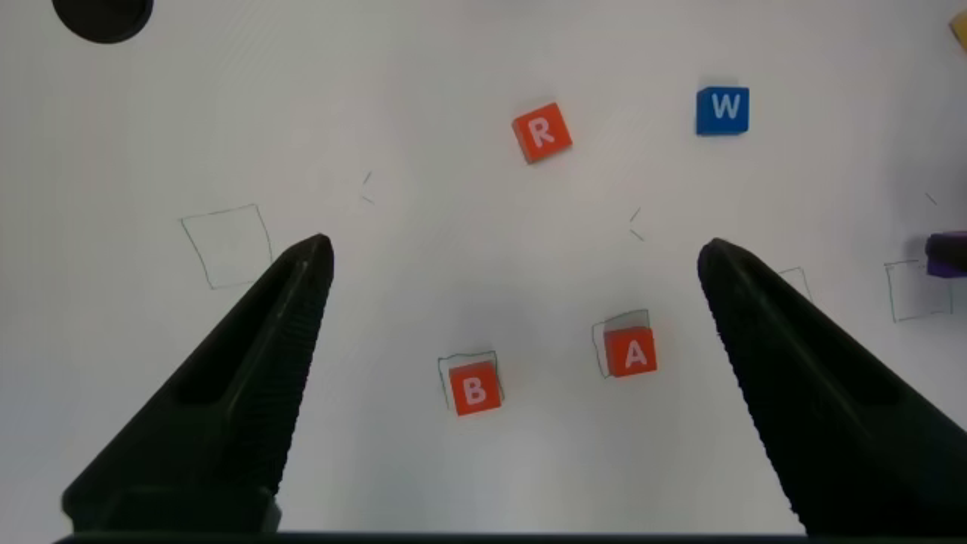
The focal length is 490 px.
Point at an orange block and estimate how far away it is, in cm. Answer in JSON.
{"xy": [475, 384], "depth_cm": 32.1}
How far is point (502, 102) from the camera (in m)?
0.327
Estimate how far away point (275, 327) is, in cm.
9.1
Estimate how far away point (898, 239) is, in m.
0.360
